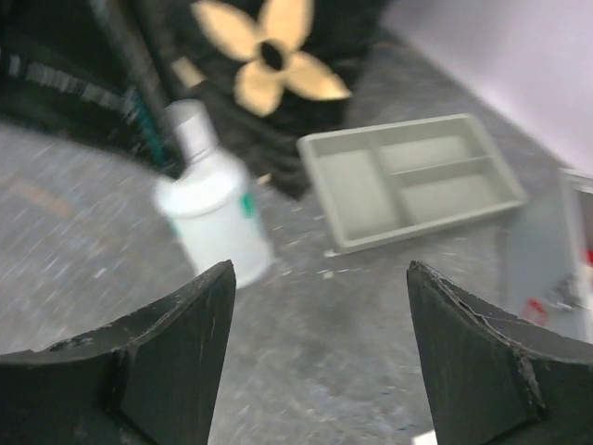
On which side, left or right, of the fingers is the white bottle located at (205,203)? left
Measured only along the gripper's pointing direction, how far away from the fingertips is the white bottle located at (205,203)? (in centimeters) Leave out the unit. 4.4
